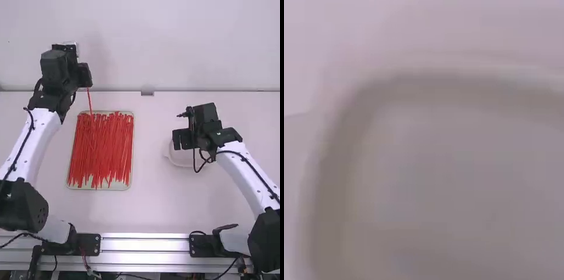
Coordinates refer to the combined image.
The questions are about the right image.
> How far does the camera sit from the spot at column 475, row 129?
26.9 centimeters.
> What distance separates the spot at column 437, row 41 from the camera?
27.5 centimeters.
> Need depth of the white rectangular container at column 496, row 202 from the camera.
26.6 centimeters.
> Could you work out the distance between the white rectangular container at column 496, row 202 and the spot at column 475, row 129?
4.1 centimeters.
